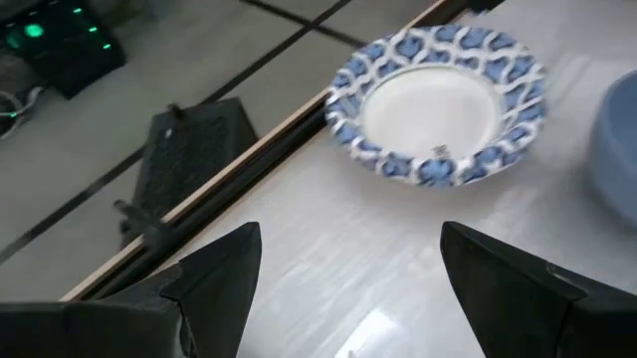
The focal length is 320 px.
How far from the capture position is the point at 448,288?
249 mm

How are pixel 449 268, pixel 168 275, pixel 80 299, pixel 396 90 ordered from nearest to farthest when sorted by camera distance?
pixel 168 275 < pixel 449 268 < pixel 80 299 < pixel 396 90

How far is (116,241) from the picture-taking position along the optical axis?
126.3 centimetres

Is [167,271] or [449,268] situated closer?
[167,271]

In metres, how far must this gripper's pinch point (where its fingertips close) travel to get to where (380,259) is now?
0.17

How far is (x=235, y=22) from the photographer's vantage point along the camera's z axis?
6.382ft

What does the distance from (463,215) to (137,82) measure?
2.01 metres

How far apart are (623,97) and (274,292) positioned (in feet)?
1.05

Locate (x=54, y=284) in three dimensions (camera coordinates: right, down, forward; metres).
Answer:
(-1.018, 0.391, 1.213)

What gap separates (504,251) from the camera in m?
0.08

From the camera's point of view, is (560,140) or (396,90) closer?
(560,140)

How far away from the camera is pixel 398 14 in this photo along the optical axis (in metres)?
1.70

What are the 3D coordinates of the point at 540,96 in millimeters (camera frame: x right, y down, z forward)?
(174, -68, 252)

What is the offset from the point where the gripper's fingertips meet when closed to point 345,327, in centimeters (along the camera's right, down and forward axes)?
(0.9, 9.3, 13.8)

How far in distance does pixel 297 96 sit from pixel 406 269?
133.3cm

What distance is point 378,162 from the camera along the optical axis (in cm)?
27.0

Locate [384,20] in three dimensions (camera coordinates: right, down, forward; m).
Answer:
(0.337, -0.860, 1.697)

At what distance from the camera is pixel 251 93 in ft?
5.15

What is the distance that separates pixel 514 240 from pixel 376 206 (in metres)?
0.12

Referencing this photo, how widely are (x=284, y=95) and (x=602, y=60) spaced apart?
129.9 cm

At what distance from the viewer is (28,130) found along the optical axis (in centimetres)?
176.2

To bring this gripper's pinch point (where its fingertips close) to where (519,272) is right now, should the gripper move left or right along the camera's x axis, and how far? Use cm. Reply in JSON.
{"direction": "right", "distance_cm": 3.3}

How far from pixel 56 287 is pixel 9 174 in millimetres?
808

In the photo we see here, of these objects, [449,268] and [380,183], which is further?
[380,183]

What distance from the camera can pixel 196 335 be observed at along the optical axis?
0.06m

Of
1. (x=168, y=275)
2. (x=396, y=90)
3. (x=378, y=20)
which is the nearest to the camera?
(x=168, y=275)

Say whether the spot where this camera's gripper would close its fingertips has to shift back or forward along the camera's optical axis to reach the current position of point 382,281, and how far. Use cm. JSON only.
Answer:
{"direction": "forward", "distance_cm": 15.2}
